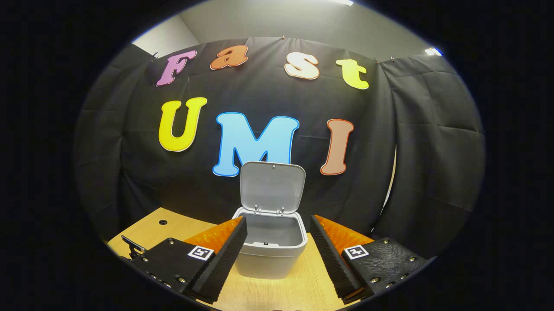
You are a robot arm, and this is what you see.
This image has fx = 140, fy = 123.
- At what distance from the camera does pixel x=179, y=216 appear?
(A) 23.4 in
(B) 33.6 in
(C) 16.3 in
- (A) 23.4 in
- How much further from the camera does pixel x=281, y=59 appear to be than pixel x=295, y=200?
(A) 4.7 in
(B) 9.3 in
(C) 18.1 in
- (A) 4.7 in
- How much distance separates the camera from pixel x=295, y=117?
(A) 33.0 in
(B) 21.6 in
- (B) 21.6 in
